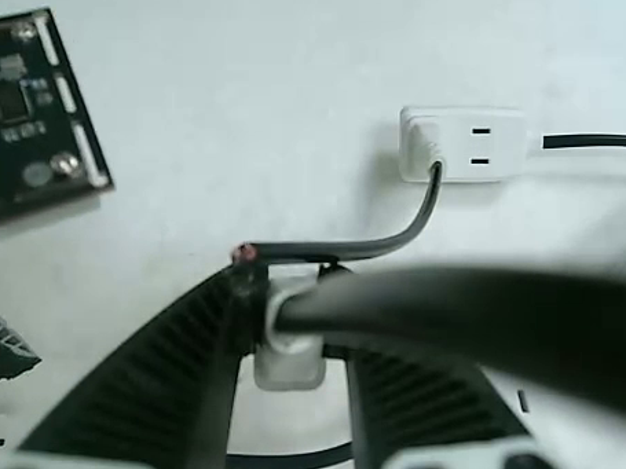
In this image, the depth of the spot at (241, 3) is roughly 13.6 in.
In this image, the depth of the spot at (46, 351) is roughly 9.8 in.
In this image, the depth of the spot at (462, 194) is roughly 10.4 in.
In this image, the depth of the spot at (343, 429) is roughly 8.7 in.
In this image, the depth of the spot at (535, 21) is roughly 12.5 in.
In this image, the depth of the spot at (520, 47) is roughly 12.1 in.
